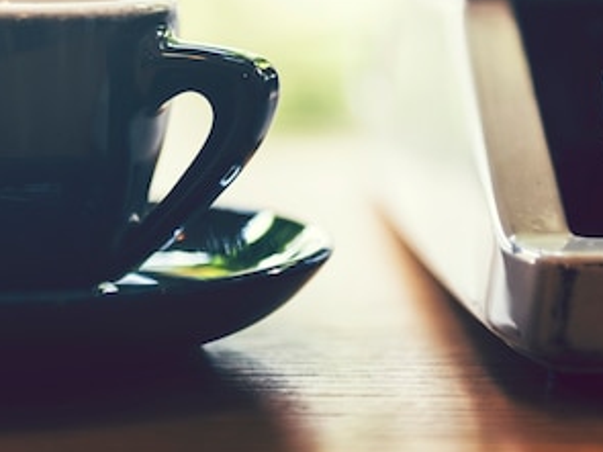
Operator: How far is it from the black ceramic cup near x=11, y=127 over to the cup handle near x=227, y=133 in inches?
Robot: 1.8
Operator: Depth estimate for the cup handle near x=227, y=133, please. Use inches.
Robot: 18.9
Operator: Q: distance between the spot at x=532, y=46 and the spot at x=526, y=238 in inches?
Robot: 3.4
Operator: How far away does the black ceramic cup near x=11, y=127 sit from the point where this was shot in inches?
Robot: 18.5
Operator: Okay, the spot at x=526, y=238 versus the spot at x=532, y=46: which one's closer to the camera?
Robot: spot at x=526, y=238
